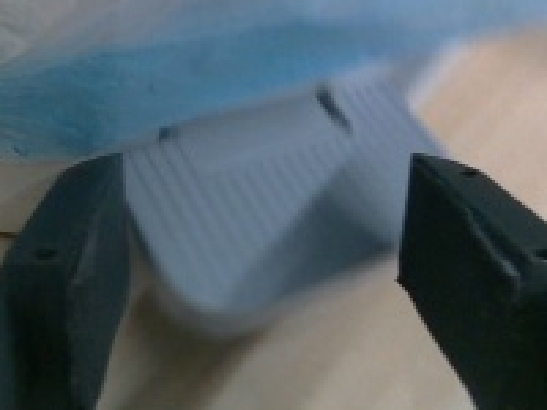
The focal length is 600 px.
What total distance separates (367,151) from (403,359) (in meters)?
0.05

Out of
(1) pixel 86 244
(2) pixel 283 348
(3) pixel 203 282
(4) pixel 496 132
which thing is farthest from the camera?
(4) pixel 496 132

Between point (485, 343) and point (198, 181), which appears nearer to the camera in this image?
point (485, 343)

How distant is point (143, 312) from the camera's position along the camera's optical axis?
12.8 cm

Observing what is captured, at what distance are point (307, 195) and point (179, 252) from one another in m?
0.03

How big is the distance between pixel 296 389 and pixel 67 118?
80 millimetres

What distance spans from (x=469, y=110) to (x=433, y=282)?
0.12 metres

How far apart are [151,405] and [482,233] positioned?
7.8 centimetres

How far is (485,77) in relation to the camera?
211 mm

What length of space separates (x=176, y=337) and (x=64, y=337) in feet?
0.21

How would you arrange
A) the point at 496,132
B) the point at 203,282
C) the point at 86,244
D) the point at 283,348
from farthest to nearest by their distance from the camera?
the point at 496,132 > the point at 283,348 > the point at 203,282 > the point at 86,244

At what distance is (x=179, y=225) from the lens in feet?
0.33

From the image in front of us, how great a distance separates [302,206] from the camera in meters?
0.11

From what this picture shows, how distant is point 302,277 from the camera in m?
0.10

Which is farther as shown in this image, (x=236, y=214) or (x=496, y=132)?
(x=496, y=132)

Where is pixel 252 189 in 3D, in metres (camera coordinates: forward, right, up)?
(0.111, -0.004, 0.003)

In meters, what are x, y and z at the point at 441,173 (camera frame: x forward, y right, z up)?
(0.094, 0.025, 0.005)

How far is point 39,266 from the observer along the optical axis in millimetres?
68

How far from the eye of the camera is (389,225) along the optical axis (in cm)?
11.9

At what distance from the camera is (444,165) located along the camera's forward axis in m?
0.10

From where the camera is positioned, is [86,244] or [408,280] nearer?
[86,244]

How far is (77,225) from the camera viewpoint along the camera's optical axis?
2.99 inches

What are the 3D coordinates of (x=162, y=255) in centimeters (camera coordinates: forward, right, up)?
(9.6, -1.8, -0.8)
